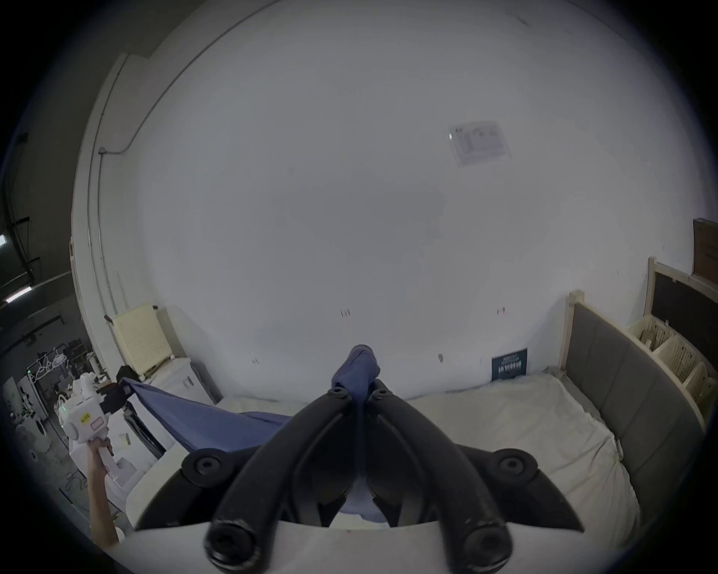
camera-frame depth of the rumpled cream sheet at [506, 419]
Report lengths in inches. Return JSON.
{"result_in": 21.0}
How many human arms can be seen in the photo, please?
Just one
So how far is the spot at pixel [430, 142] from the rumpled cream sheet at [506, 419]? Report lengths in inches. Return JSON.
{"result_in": 40.2}
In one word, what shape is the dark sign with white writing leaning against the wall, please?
Rectangular
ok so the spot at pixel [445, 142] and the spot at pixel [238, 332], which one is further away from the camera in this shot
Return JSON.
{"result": "spot at pixel [238, 332]"}
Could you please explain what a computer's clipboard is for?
It temporarily holds text, images or files that you have copied or cut so that you can paste them elsewhere.
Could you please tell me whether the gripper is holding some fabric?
Yes, the gripper is pinching a piece of blue fabric.
